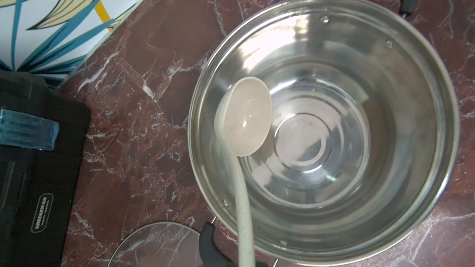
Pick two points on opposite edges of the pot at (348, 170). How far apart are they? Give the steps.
Actual size ≈ 25.9 cm
Opposite edges: (192, 165), (450, 80)
Apparent size = √((450 - 192)² + (165 - 80)²) = 272 px
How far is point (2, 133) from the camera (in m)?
0.292
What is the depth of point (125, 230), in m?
0.379
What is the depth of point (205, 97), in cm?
25.6
